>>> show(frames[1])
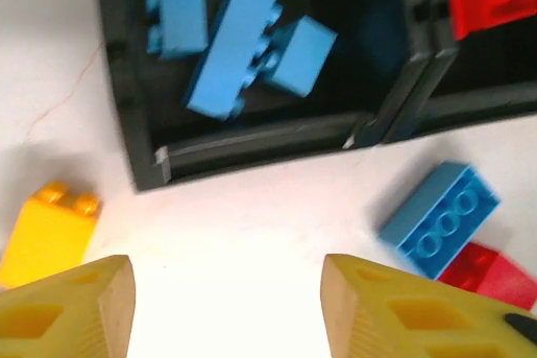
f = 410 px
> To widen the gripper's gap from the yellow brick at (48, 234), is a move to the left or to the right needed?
right
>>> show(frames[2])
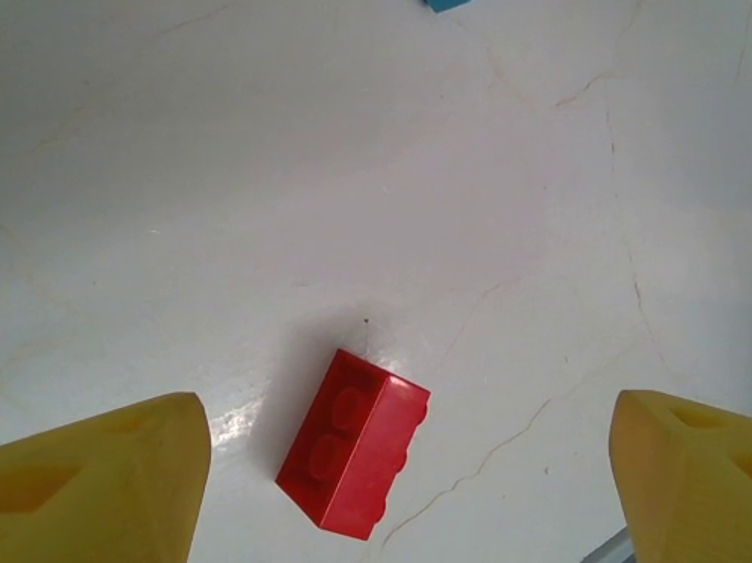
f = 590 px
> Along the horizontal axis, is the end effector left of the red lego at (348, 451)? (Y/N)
N
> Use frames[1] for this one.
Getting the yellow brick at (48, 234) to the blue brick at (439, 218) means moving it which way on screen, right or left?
right
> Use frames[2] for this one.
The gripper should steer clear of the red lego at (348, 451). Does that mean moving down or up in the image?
up
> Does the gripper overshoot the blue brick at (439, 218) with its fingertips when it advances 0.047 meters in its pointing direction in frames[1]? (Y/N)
N
